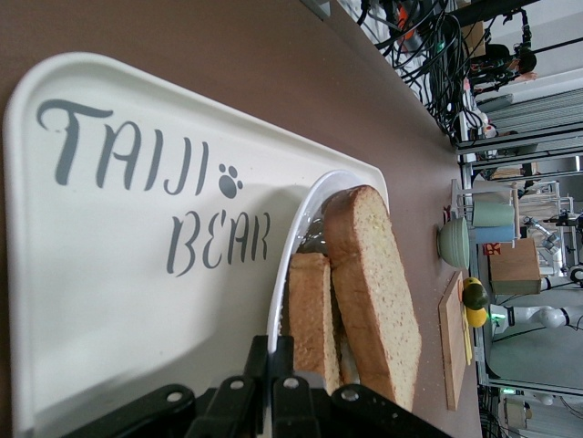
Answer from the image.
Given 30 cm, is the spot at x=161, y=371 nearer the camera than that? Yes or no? yes
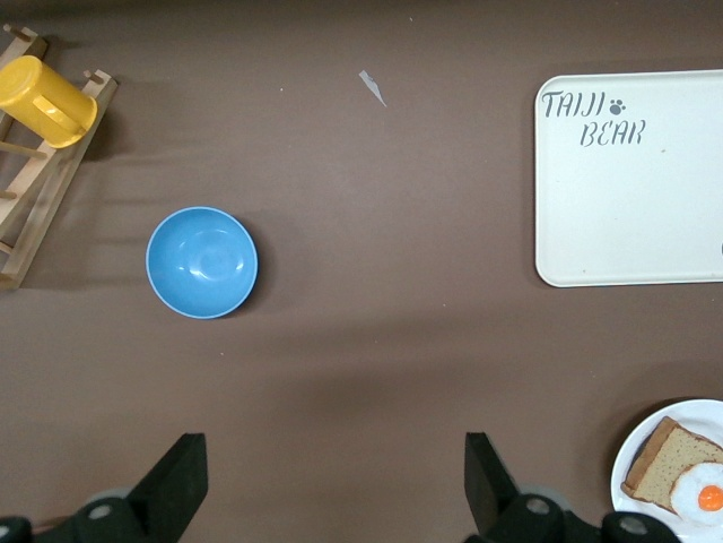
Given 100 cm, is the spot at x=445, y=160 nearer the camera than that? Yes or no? yes
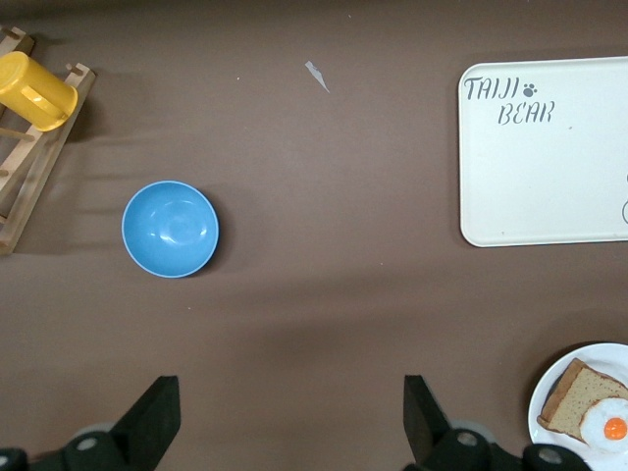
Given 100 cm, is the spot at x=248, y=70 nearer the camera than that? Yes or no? yes
